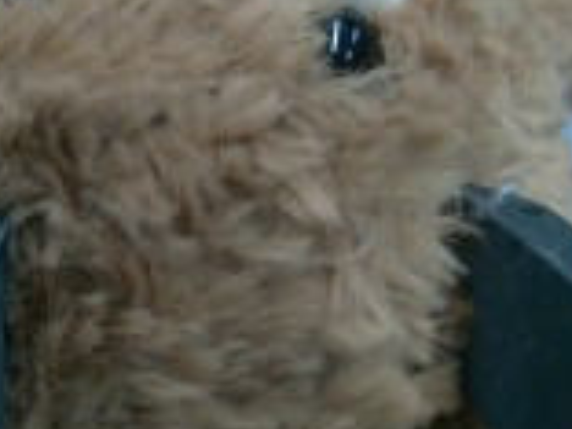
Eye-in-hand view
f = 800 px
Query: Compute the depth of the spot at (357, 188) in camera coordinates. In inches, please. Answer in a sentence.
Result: The spot at (357, 188) is at a depth of 3.6 in.
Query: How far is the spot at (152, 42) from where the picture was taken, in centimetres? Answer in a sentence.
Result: The spot at (152, 42) is at a depth of 8.6 cm.
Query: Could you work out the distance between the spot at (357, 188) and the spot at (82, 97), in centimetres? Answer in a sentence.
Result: The vector from the spot at (357, 188) to the spot at (82, 97) has a length of 3.2 cm.
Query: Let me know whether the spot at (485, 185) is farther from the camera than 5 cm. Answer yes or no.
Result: yes
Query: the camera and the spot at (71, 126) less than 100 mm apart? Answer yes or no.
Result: yes
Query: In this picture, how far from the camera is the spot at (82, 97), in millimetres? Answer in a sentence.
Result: The z-distance from the camera to the spot at (82, 97) is 83 mm.
